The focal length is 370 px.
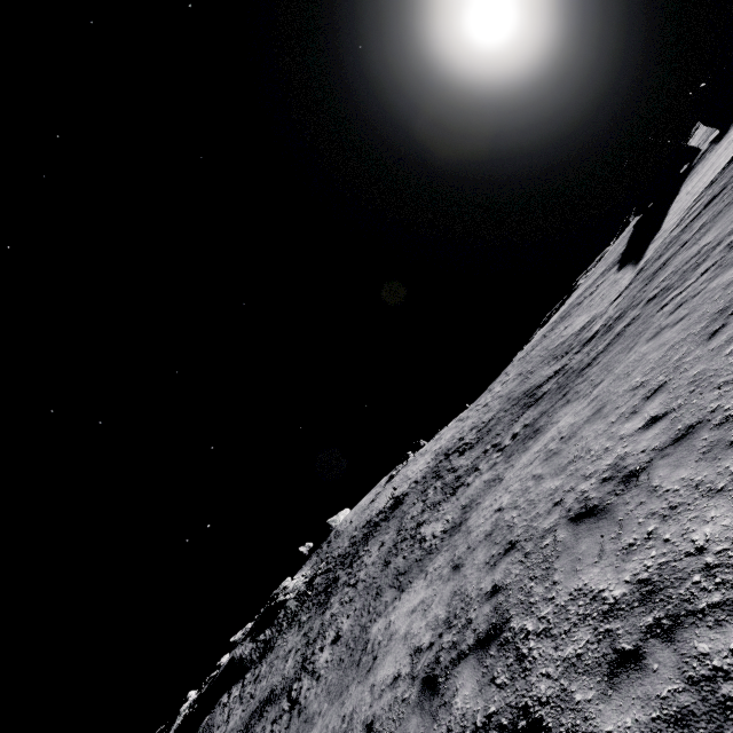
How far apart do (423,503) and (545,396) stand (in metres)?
11.9

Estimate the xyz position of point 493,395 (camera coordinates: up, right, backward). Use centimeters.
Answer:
(-268, 1161, -3362)

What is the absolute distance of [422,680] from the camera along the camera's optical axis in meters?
6.89

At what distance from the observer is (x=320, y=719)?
488 inches

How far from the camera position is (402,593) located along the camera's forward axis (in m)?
15.0

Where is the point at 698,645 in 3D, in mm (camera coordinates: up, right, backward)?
(-2093, 2488, -2750)

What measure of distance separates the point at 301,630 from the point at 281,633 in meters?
9.49

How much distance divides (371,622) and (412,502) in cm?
1264

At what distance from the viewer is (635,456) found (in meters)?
5.73

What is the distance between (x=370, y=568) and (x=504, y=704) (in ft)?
70.5

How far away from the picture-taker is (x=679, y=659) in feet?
9.20

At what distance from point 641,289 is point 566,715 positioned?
15.9m

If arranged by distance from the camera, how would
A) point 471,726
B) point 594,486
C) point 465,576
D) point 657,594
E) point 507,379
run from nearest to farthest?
point 657,594 < point 471,726 < point 594,486 < point 465,576 < point 507,379

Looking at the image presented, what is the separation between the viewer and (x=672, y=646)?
292 cm

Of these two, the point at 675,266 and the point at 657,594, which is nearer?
the point at 657,594

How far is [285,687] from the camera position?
802 inches

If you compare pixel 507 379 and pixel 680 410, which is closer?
pixel 680 410

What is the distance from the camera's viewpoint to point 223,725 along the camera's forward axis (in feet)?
95.4

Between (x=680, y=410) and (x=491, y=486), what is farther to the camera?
(x=491, y=486)

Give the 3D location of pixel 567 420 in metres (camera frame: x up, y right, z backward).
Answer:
(-1.61, 5.95, -10.85)

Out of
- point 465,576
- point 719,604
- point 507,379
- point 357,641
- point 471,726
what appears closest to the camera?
point 719,604

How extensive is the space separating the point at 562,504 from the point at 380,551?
817 inches

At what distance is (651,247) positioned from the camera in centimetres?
2131
